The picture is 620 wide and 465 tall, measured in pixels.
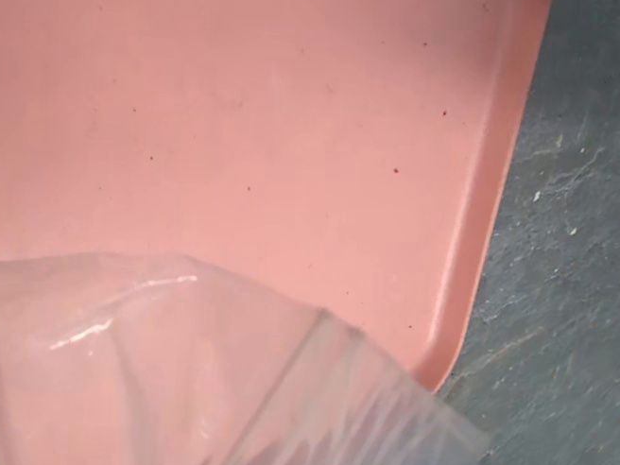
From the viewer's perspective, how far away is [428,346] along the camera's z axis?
1.057ft

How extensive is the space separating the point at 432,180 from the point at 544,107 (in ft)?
0.239

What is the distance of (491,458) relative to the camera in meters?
0.438

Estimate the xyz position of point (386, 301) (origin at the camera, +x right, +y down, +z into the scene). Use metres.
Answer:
(0.030, 0.030, 0.288)

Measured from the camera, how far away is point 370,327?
0.287 metres

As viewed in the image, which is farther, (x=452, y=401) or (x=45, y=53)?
(x=452, y=401)

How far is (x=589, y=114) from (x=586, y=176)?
3.4 cm

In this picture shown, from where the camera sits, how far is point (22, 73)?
0.148 metres

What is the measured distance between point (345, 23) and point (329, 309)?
0.100 metres

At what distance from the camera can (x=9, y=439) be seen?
17.9 centimetres

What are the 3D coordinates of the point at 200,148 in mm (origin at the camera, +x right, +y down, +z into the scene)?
(-34, -23, 193)

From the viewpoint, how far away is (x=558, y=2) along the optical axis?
297 millimetres

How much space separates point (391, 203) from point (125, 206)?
4.66 inches

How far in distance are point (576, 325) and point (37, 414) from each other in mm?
354

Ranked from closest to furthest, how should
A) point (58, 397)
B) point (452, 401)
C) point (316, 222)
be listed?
1. point (58, 397)
2. point (316, 222)
3. point (452, 401)

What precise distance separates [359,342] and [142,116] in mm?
146

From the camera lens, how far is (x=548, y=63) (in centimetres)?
30.9

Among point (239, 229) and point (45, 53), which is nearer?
point (45, 53)

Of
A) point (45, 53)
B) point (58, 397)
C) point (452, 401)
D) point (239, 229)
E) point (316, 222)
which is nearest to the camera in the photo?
point (45, 53)

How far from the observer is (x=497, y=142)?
0.286m

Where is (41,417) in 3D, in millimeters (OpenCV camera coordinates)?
(-85, 55, 185)

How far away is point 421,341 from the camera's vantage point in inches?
12.56

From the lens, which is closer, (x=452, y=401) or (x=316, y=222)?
(x=316, y=222)
